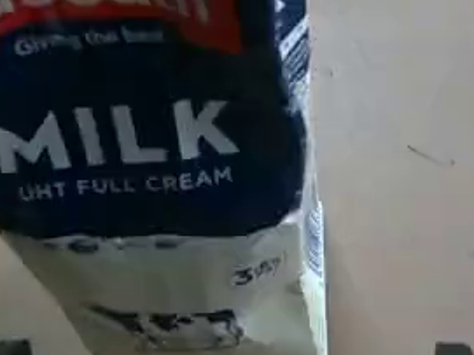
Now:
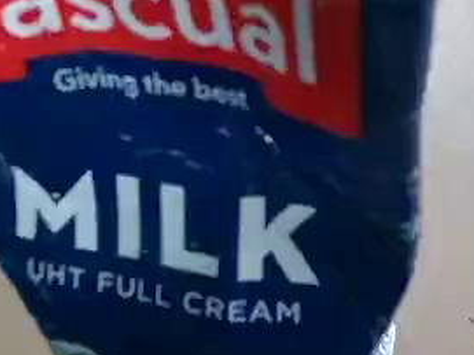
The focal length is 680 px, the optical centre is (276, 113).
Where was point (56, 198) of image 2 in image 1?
moved
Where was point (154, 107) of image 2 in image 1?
moved
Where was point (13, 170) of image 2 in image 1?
moved
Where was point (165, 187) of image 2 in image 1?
moved
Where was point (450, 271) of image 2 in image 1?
[392, 106]
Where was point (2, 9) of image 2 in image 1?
moved
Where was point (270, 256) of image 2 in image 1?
moved
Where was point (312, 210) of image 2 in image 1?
moved
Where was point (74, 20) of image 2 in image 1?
moved
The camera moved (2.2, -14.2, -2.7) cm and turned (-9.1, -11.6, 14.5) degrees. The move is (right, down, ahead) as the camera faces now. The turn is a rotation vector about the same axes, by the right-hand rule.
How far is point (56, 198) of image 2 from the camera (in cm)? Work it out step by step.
Same point in image 1: it moved, so can't triangulate
Estimated depth: about 7.7 cm
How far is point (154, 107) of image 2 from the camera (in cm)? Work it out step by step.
Same point in image 1: it moved, so can't triangulate
Estimated depth: about 7.1 cm
